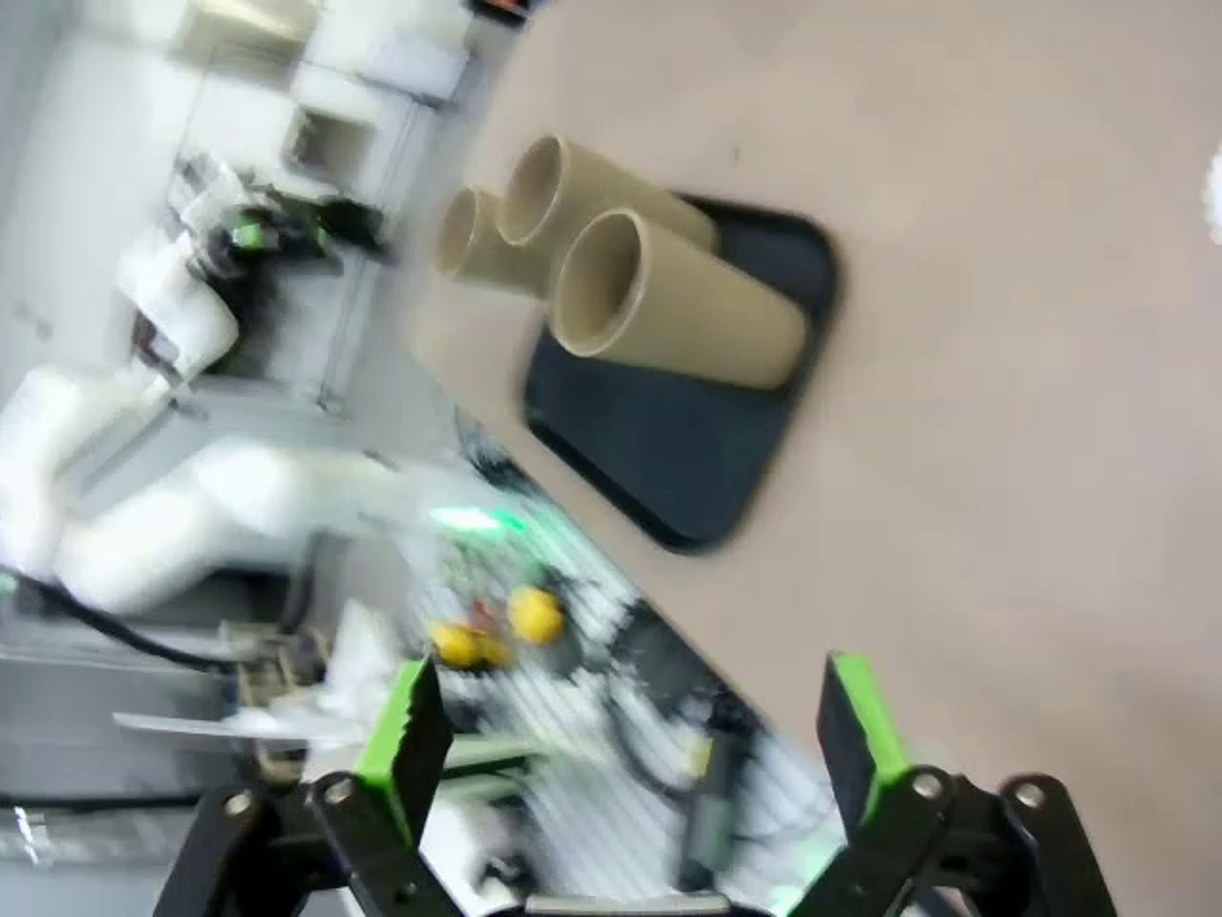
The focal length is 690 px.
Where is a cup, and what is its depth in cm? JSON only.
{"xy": [642, 297], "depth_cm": 35.0}
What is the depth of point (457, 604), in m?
0.99
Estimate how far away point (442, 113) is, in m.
3.75
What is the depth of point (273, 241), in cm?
75.1
